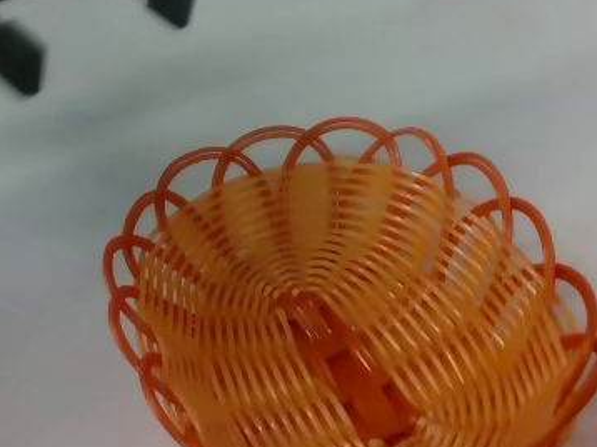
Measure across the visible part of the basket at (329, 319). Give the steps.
Physical size ≈ 13.4 cm
Opposite edges: (110, 301), (596, 301)
Size in the image = 596 - 110 = 486 px
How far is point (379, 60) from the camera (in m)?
0.51
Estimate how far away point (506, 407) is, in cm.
26.8
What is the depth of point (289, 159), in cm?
36.8
